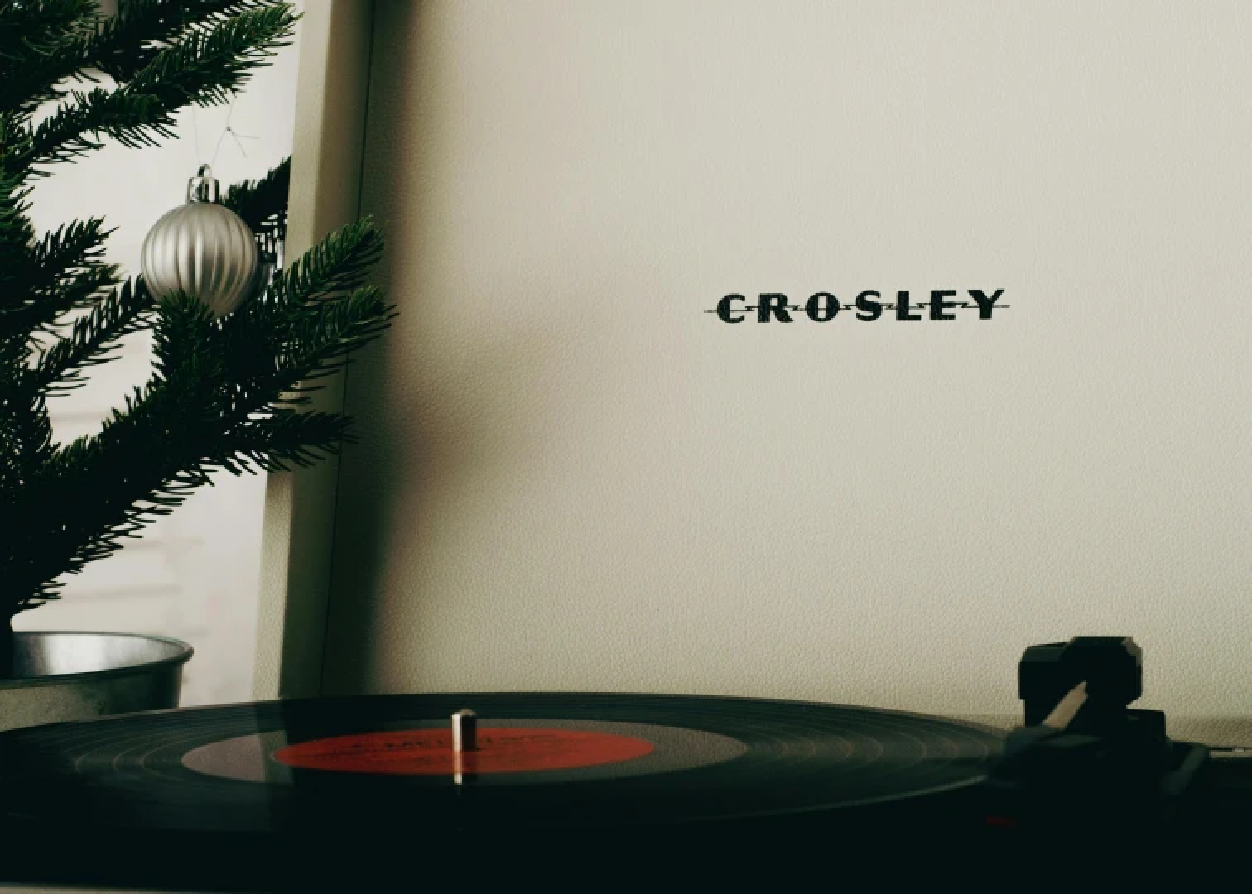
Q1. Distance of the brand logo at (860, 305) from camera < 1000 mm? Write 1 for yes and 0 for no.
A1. 1

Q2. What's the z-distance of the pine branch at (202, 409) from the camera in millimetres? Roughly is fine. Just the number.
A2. 660

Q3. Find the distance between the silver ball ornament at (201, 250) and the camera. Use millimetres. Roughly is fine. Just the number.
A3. 703

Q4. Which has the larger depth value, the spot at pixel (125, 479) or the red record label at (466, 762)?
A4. spot at pixel (125, 479)

